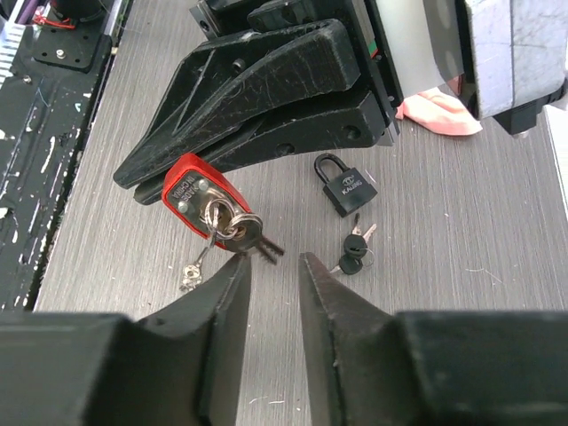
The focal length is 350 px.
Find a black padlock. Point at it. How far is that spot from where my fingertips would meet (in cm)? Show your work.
Where the fingertips would meet: at (274, 258), depth: about 14.9 cm
Black padlock: at (348, 191), depth: about 44.9 cm
Forward = object depth - fingertip depth = 44.9 - 14.9 = 30.0 cm
Right of the fingertips: about 9.1 cm
Down from the fingertips: about -5.1 cm
Distance = sqrt(forward^2 + right^2 + down^2) = sqrt(30.0^2 + 9.1^2 + (-5.1)^2) = 31.8 cm
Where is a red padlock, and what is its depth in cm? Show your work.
Position in the image: (193, 182)
Opposite edges: (181, 219), (223, 177)
Size in pixels = sqrt((223 - 181)^2 + (219 - 177)^2) = 59 px
Physical size: about 2.1 cm
Depth = focal length * physical size / size in pixels = 350 * 2.1 / 59 = 12.5 cm
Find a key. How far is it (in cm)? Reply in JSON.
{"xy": [249, 237], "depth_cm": 12.6}
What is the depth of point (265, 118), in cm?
15.6
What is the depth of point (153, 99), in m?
0.468
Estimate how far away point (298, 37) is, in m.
0.131
